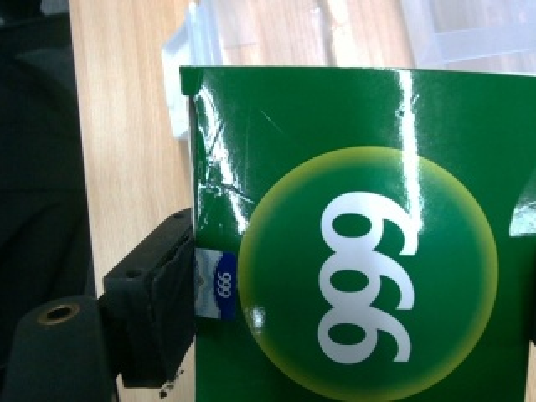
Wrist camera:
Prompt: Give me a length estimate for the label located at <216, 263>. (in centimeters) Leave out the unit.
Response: 1.5

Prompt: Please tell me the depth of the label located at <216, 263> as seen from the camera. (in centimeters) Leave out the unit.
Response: 7.9

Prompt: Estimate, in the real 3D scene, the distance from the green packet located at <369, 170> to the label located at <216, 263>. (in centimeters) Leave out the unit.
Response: 3.8

